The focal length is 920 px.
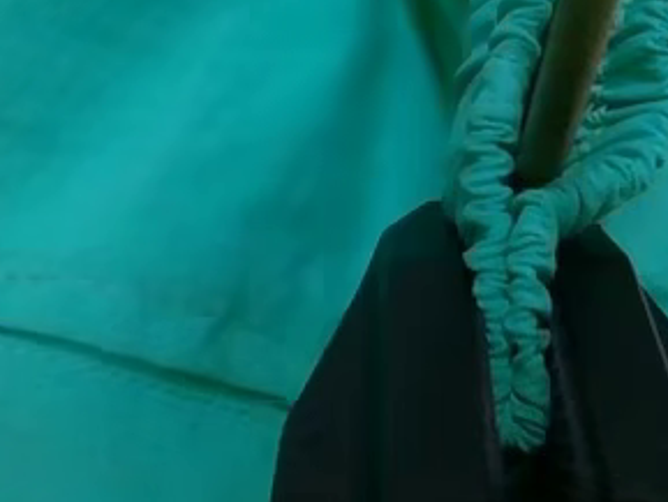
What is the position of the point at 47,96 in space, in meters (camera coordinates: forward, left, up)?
(0.106, 0.033, 0.018)

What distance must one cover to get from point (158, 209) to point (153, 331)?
0.014 meters

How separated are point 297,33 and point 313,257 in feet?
0.095

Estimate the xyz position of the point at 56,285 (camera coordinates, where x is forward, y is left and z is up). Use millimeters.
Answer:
(102, 30, -4)

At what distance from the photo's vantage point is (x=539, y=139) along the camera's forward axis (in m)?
0.074

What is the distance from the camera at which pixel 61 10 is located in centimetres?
10.6

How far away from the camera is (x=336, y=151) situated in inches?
4.27

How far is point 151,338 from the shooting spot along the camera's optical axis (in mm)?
102

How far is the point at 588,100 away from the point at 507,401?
0.084ft

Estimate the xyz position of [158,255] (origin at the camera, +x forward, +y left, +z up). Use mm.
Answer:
(103, 19, 0)

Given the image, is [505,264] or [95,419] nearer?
[505,264]

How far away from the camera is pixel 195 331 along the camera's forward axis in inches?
4.02

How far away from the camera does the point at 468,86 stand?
7.8cm

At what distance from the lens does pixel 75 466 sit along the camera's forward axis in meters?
0.101

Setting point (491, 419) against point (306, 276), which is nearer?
point (491, 419)

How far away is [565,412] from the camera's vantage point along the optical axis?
6.5 centimetres

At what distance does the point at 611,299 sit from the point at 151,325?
5.3 cm

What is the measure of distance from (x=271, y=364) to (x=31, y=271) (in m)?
0.028

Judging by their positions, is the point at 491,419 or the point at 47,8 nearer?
the point at 491,419

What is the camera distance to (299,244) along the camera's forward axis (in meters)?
0.105
